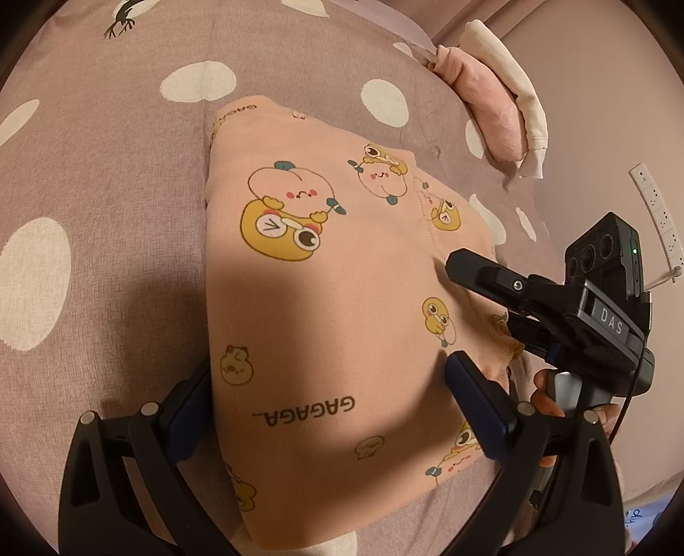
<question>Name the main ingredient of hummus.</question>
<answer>The main ingredient of hummus is chickpeas.</answer>
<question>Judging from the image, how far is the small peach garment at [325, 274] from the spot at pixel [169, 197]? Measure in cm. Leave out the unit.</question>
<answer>9.4</answer>
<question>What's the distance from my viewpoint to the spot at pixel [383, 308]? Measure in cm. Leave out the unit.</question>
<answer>10.8</answer>
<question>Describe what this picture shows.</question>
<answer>A folded peach-coloured cloth item with cartoon prints lies on a mauve fabric with pale spots, with black gripper jaws in front of it and a hand holding another black device marked DAS at the right.</answer>
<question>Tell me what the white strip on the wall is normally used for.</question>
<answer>It is normally used for plugging in electrical devices.</answer>
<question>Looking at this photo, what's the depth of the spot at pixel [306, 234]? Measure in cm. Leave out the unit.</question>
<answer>10.1</answer>
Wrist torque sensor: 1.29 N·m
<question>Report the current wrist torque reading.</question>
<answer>The wrist torque reading is 1.29 N·m.</answer>
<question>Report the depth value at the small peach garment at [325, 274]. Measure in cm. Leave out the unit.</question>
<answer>10.0</answer>
